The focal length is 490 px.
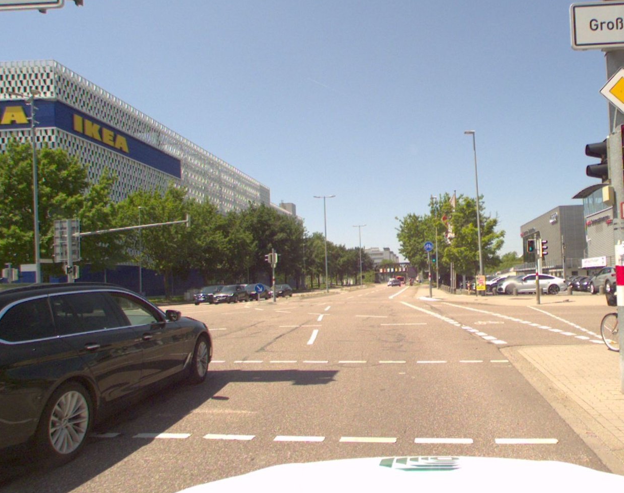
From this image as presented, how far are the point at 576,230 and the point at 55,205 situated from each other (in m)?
64.8

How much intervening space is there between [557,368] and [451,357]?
2.00 m

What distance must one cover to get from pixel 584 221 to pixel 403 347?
70433 millimetres

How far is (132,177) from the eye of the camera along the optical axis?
273 feet

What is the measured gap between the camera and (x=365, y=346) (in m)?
10.1

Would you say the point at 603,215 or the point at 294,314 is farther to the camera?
the point at 603,215

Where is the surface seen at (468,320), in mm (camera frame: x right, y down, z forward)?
(4942, 2291, 14571)

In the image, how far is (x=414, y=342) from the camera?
34.5 ft

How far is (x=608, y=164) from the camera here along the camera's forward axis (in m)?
5.68

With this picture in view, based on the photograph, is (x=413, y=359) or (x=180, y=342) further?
(x=413, y=359)

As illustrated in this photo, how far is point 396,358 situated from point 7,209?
49434mm

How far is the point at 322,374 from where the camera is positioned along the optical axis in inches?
292

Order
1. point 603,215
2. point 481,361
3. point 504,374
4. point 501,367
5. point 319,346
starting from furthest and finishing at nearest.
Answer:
point 603,215 → point 319,346 → point 481,361 → point 501,367 → point 504,374

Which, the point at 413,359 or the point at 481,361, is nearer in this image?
the point at 481,361

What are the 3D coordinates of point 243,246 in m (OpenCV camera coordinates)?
(-8.52, 0.18, 70.91)

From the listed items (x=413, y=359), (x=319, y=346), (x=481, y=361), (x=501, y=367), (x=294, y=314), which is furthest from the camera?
(x=294, y=314)

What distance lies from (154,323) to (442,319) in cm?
1111

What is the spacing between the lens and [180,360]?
6.76 metres

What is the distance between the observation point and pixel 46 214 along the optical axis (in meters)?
50.1

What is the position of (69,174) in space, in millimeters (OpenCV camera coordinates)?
(-21955, -6499, 52657)

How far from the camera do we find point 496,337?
10.6 metres

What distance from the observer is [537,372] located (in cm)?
672

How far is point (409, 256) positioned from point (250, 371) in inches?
2396
